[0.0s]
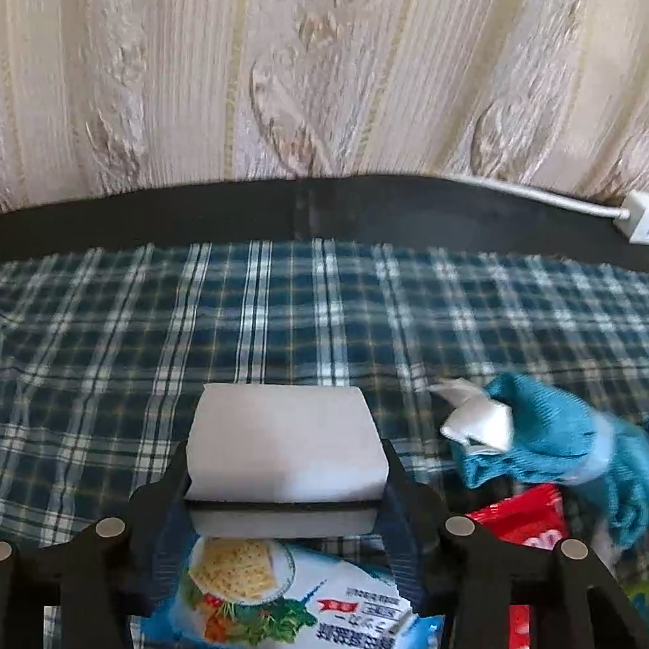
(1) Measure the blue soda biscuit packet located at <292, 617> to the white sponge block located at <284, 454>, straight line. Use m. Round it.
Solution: Roughly 0.05 meters.
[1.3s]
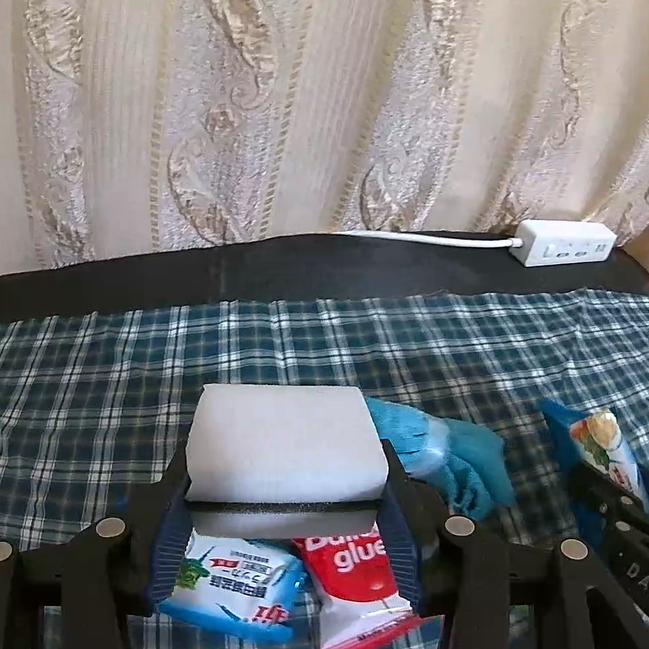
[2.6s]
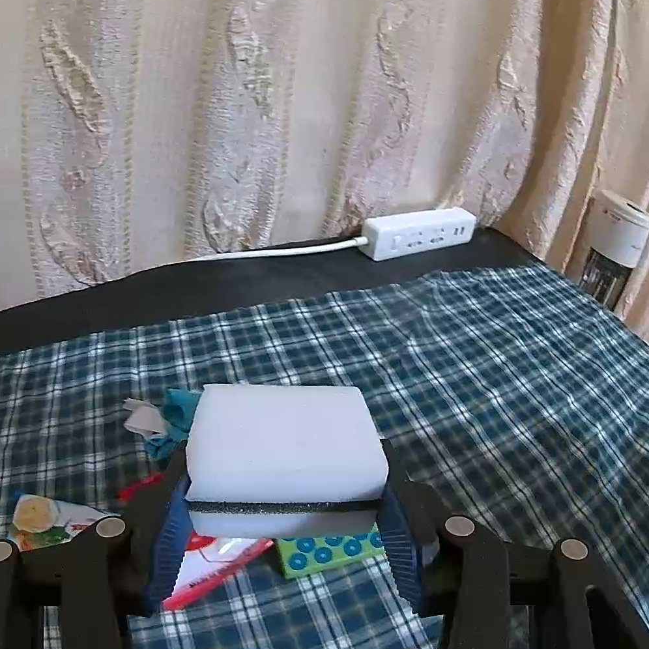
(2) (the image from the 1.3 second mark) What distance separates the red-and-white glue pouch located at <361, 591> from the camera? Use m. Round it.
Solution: I'd say 0.14 meters.
